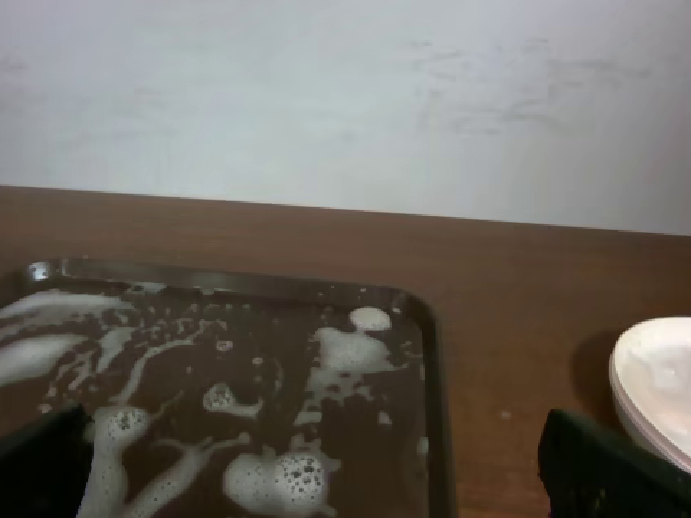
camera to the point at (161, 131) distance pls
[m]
0.608 m
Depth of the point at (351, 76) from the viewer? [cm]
55.0 cm
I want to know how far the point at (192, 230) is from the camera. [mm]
562 mm
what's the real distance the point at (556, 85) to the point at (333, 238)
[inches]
11.9 in
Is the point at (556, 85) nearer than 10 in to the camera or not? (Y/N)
N
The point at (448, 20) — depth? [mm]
513 mm
